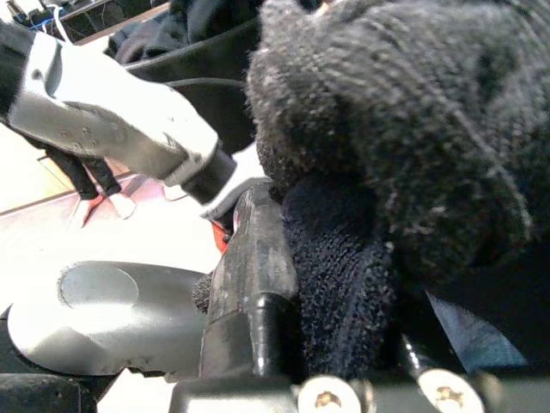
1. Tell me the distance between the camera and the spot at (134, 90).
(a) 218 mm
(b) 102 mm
(a) 218 mm
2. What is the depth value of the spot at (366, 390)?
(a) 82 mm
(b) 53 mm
(b) 53 mm
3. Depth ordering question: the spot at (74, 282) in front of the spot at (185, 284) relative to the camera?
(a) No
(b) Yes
(b) Yes
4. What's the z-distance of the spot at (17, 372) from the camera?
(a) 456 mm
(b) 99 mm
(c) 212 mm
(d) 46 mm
(c) 212 mm
